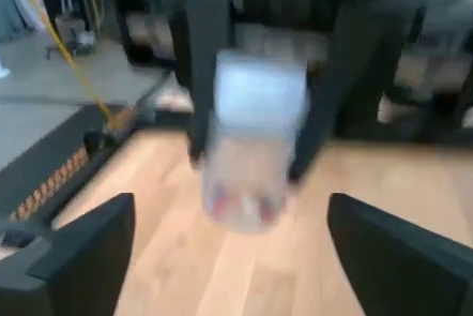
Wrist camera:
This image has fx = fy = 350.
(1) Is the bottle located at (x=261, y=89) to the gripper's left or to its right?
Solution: right
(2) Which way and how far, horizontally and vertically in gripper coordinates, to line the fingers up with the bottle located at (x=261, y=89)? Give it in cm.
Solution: 1.1 to the right / 3.6 up
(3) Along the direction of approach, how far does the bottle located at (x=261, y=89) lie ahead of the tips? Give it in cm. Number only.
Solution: 1.8
